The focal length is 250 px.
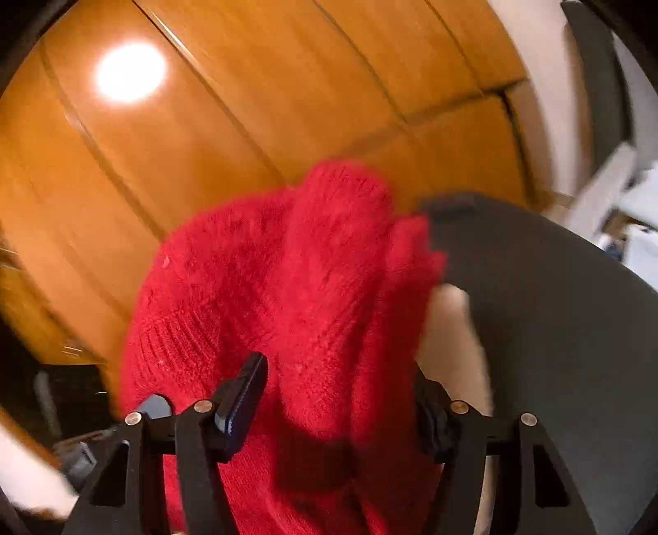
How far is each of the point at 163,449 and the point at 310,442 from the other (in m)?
0.067

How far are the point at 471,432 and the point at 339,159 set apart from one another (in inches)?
27.93

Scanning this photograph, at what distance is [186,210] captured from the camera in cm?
60.2

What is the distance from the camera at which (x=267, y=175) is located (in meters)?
0.632

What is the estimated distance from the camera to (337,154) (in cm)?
63.9

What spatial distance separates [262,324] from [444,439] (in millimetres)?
124

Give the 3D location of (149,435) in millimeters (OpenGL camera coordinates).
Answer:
(-63, -53, -60)

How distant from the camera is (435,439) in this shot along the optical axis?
2.64 inches

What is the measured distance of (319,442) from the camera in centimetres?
10.1

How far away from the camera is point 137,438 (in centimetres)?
5.3

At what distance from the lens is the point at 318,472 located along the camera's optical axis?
0.095 meters

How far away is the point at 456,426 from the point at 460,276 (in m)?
0.311

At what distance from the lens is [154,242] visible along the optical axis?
607 millimetres

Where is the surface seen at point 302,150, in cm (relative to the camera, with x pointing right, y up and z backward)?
(-7.1, 36.7, -61.7)
